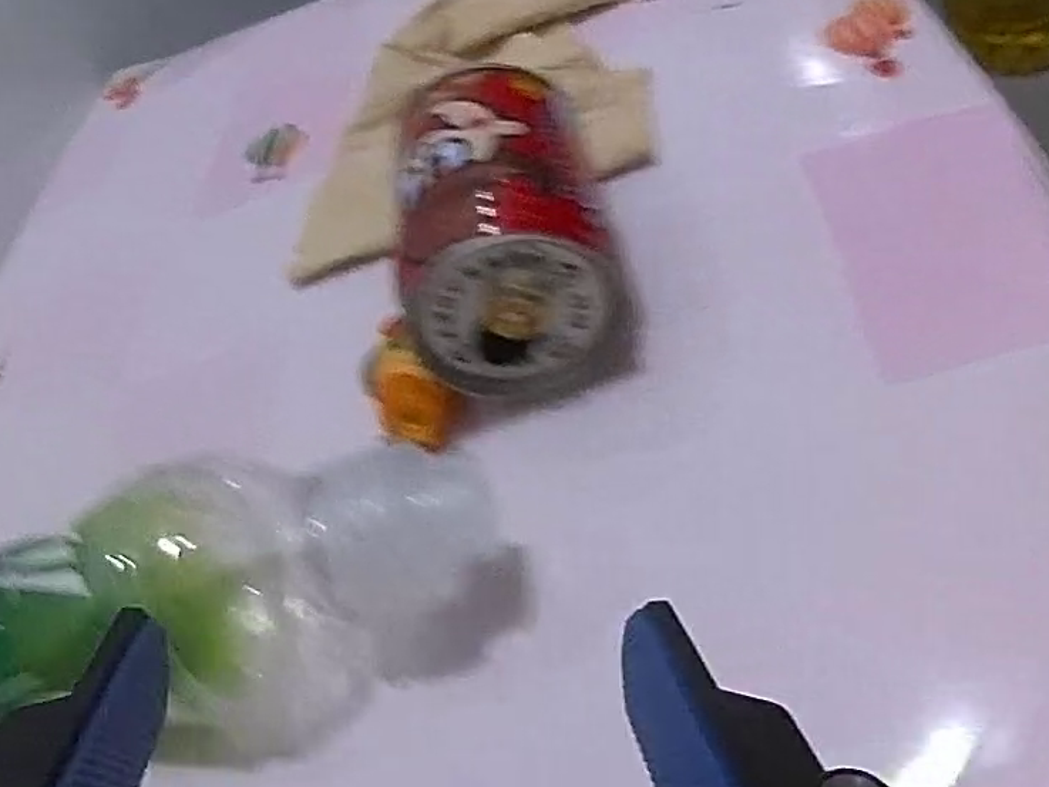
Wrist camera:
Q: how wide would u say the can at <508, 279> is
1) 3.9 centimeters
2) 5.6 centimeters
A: 2) 5.6 centimeters
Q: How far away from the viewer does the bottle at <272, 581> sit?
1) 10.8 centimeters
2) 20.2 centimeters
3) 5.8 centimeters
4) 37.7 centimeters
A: 2) 20.2 centimeters
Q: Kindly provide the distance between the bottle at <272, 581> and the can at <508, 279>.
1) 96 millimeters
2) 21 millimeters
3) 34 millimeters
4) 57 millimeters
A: 1) 96 millimeters
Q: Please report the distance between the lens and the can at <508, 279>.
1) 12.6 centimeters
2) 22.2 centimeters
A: 2) 22.2 centimeters
